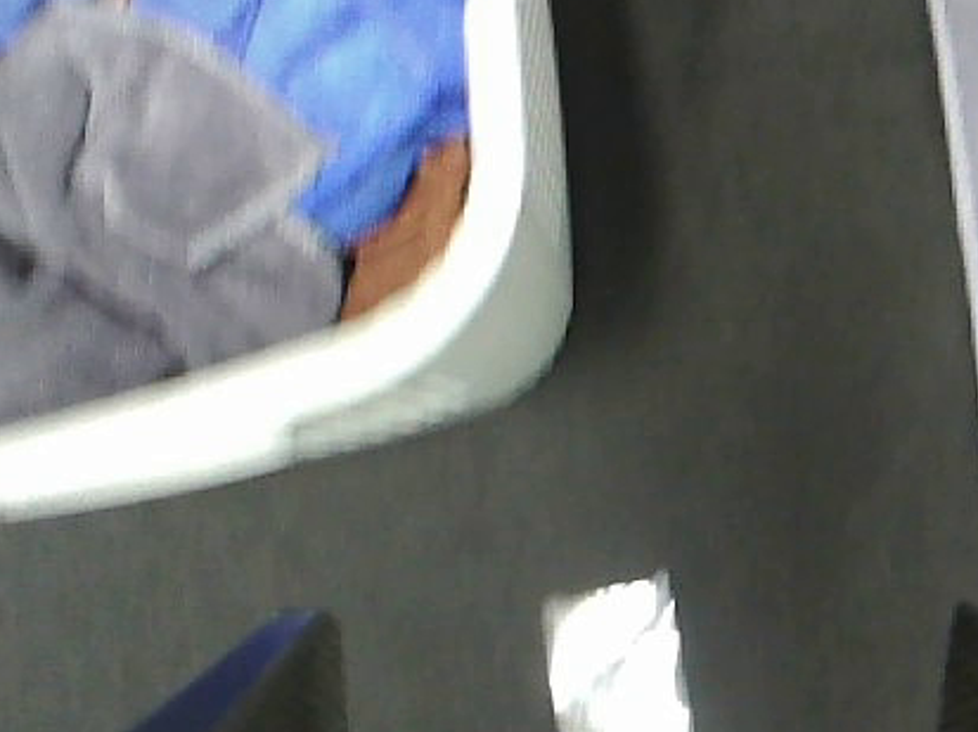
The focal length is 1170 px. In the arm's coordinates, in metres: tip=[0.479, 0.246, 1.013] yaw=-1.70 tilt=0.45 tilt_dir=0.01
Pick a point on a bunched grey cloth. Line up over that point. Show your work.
Bunched grey cloth: at (100, 223)
Where the gripper would land: (675, 549)
Error right in the picture ≈ -0.173 m
Error up in the picture ≈ 0.097 m
Picture right, in the arm's axes = (cos(yaw), sin(yaw)) = (cos(-1.70), sin(-1.70)) = (-0.129, -0.992)
Picture up, in the arm's axes = (-sin(yaw), cos(yaw)) = (0.992, -0.129)
Move = error right × picture right + error up × picture up = -0.173 × (-0.129, -0.992) + 0.097 × (0.992, -0.129) = (0.119, 0.159) m
New position = tip + move = (0.479, 0.246) + (0.119, 0.159) = (0.598, 0.405) m
Distance to move = √(0.119² + 0.159²) = 0.199 m
Lined up before moving (within 0.02 m)? 0.199 ≥ 0.02, so no
